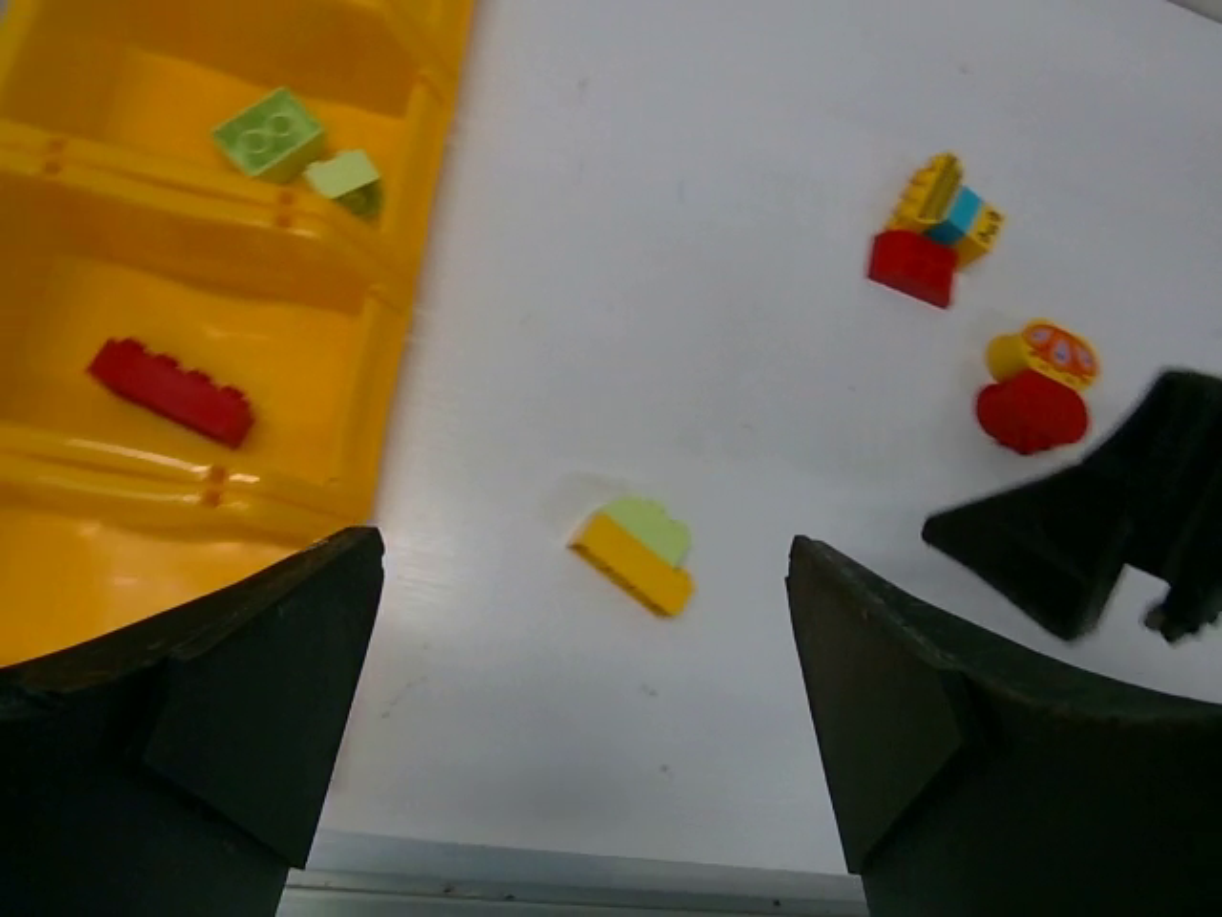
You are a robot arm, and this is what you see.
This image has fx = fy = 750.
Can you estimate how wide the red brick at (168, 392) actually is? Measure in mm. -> Approx. 24 millimeters.
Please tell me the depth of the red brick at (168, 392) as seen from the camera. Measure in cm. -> Approx. 33.7 centimeters.
